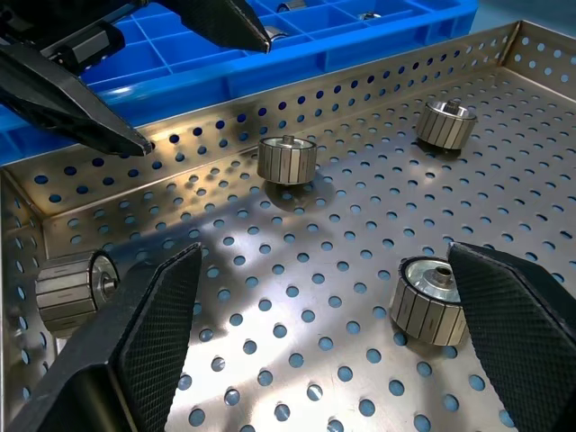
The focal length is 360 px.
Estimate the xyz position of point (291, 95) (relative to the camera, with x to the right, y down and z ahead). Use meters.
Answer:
(0.006, -0.084, 0.246)

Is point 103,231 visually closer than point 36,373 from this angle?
No

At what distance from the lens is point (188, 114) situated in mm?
217

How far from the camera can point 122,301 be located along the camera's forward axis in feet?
0.224

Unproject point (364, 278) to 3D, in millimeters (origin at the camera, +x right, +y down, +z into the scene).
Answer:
(42, 32, 182)

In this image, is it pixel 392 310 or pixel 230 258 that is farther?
pixel 230 258

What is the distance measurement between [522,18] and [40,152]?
1.591ft

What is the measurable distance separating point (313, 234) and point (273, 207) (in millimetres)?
32

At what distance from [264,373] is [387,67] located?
0.237 metres

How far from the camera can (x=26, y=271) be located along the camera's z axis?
0.544ft

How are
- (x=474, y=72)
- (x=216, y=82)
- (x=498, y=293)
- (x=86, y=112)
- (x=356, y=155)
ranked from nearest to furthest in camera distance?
(x=498, y=293) → (x=86, y=112) → (x=216, y=82) → (x=356, y=155) → (x=474, y=72)

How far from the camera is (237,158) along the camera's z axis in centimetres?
25.0

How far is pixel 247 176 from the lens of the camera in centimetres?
23.9

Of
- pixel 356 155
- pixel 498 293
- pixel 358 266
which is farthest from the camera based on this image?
pixel 356 155

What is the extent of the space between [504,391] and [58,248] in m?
0.214

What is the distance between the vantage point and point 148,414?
0.213 ft

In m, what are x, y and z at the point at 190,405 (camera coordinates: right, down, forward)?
(-0.037, 0.076, 0.143)

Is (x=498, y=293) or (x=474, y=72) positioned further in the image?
(x=474, y=72)

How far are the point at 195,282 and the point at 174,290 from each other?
0.056ft

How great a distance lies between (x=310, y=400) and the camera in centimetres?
14.4

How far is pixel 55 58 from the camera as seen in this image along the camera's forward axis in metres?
0.146

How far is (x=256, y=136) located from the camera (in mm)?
254
